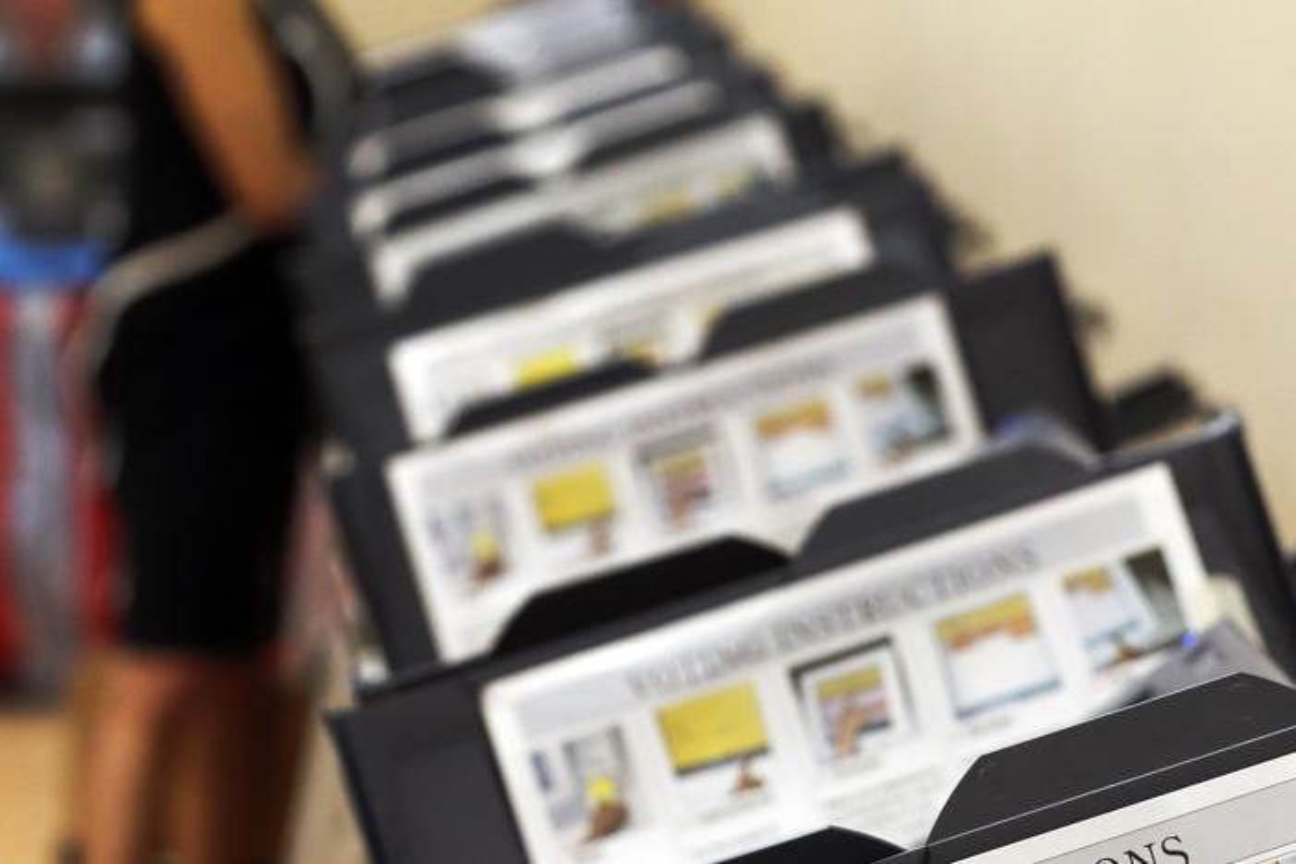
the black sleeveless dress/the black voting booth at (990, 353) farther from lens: The black sleeveless dress
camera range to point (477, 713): 1.56 meters
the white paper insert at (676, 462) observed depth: 1.90 meters
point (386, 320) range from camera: 2.08 meters
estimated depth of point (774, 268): 2.09 meters
